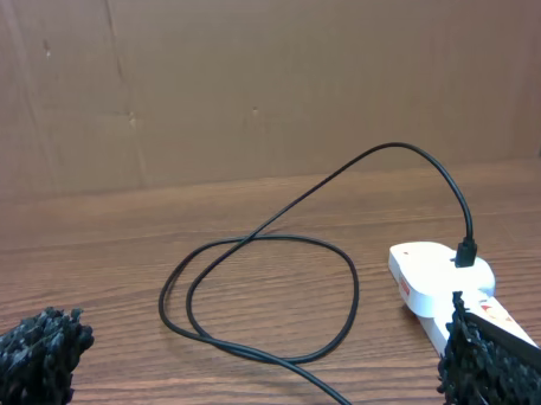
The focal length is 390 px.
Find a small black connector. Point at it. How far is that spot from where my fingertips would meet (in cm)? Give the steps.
Where the fingertips would meet: pixel (264, 331), depth ≈ 9.5 cm
Small black connector: pixel (467, 246), depth ≈ 30.0 cm
Ahead = object depth - fingertip depth = 30.0 - 9.5 = 20.5 cm
Right of the fingertips ≈ 15.8 cm
Down from the fingertips ≈ 1.0 cm
Distance = sqrt(ahead^2 + right^2 + down^2) = sqrt(20.5^2 + 15.8^2 + 1.0^2) = 25.9 cm
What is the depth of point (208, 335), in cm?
33.6
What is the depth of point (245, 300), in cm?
37.7
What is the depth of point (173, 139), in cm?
61.2
